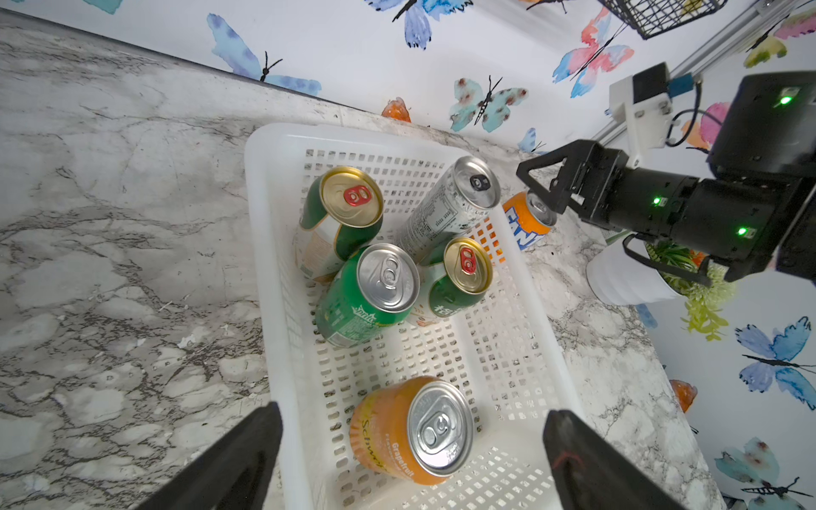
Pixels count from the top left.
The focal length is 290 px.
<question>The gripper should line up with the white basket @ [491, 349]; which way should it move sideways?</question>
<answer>right</answer>
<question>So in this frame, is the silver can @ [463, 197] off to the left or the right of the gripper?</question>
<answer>right</answer>
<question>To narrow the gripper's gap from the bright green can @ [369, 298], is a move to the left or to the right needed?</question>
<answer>left</answer>
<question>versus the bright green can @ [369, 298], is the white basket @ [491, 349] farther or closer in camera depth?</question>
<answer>farther</answer>
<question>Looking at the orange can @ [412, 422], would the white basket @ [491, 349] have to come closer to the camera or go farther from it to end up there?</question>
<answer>closer</answer>
